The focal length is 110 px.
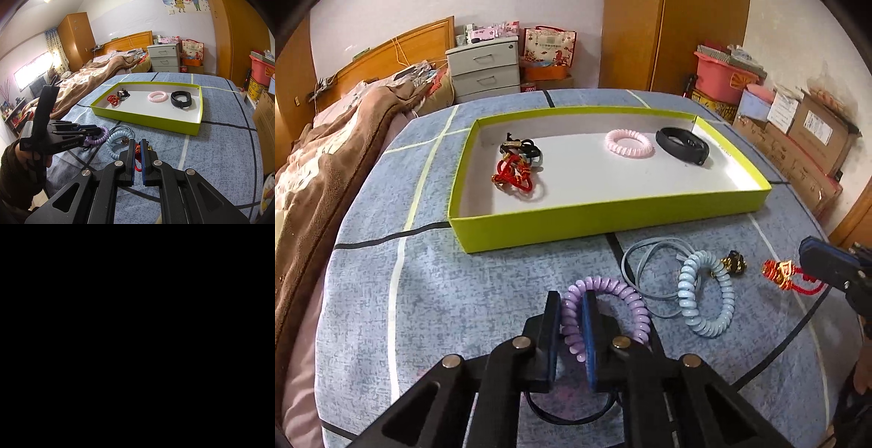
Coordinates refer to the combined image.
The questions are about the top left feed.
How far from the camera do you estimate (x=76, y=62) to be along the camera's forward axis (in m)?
2.00

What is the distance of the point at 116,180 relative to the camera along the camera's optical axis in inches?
2.39

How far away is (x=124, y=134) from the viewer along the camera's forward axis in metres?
0.19

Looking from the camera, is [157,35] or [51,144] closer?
[51,144]

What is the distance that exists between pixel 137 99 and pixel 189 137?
18.9 cm

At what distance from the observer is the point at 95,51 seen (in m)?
2.05

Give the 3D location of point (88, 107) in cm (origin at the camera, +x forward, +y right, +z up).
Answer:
(34.9, -17.2, 3.0)

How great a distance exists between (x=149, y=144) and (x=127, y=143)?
4.2 centimetres

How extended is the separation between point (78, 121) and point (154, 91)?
0.839 ft

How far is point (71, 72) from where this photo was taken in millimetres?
2238

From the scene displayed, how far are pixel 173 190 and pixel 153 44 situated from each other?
1905mm

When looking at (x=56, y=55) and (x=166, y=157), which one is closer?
(x=166, y=157)

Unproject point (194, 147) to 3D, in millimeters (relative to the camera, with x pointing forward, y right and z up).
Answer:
(157, 98, -54)

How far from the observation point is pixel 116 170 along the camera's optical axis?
0.07m

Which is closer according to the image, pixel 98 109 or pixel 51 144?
pixel 51 144

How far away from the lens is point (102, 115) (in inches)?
10.90

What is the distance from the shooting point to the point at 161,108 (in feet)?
0.83
